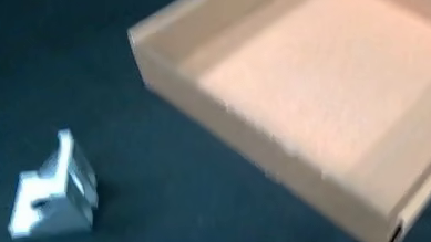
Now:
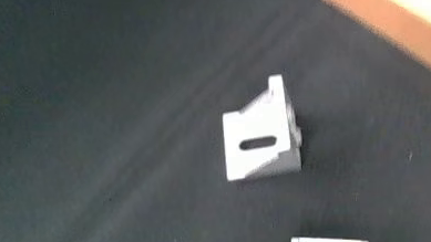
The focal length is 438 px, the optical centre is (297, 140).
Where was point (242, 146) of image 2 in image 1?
[34, 204]
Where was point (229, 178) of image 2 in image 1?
[13, 235]
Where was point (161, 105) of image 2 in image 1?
out of view
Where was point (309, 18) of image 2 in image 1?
[132, 101]
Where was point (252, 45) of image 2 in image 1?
[73, 120]
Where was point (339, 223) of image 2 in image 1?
out of view
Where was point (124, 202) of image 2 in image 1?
out of view
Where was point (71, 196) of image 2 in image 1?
out of view
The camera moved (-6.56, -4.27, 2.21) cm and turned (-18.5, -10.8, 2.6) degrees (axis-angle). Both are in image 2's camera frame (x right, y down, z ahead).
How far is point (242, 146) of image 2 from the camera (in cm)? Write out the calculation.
Match in image 1: (34, 204)
Lens distortion: small
With the camera's turn undone = (34, 204) rotated by (18.5, 10.8, -2.6) degrees = (136, 71)
Disparity in x = 136 - 242 = -106 px
Pixels from centre = 136 - 297 = -161 px
Depth = (focal length * move right - pixels from centre * move ahead) / disparity = (438 * (-6.56) - (-161) * 2.21) / (-106) = (-2873.28 - (-355.81)) / (-106) = -2517.47 / (-106) = 23.7 cm
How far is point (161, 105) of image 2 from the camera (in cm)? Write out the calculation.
Match in image 1: out of view, so can't triangulate
Depth by eye ~ 25.4 cm
